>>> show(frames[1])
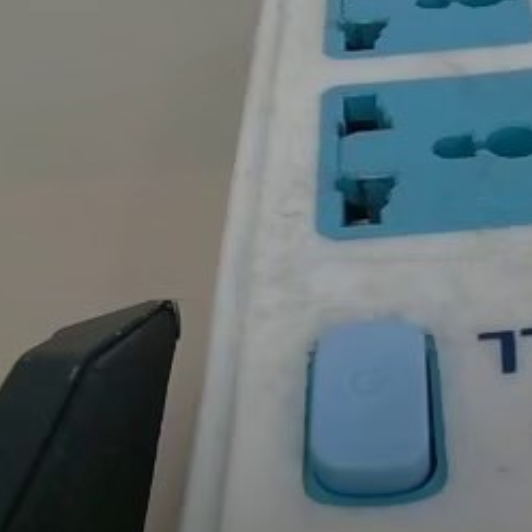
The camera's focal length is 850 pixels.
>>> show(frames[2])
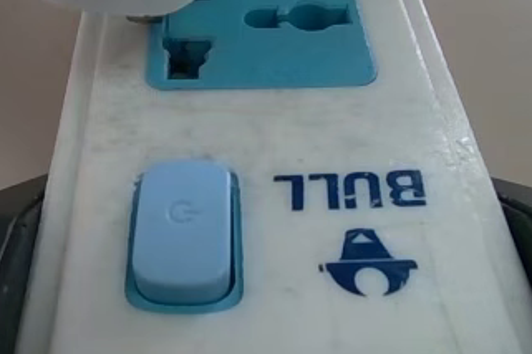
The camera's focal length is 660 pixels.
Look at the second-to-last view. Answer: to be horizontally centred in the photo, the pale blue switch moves left.
